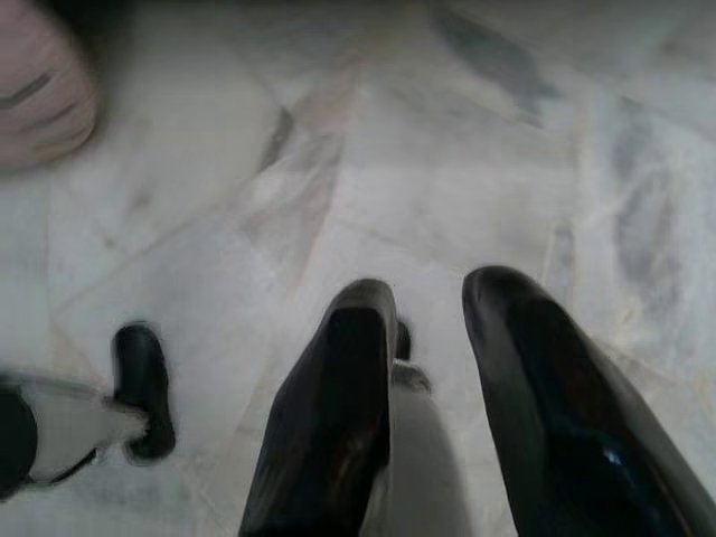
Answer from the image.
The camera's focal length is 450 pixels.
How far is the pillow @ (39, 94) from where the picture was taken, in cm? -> 52.2 centimeters
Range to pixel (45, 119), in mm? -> 551 millimeters
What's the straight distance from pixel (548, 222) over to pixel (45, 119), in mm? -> 661 millimeters
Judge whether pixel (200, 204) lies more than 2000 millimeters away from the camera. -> no
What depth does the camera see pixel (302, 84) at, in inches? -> 25.9 inches
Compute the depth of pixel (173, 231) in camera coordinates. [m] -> 0.657 meters
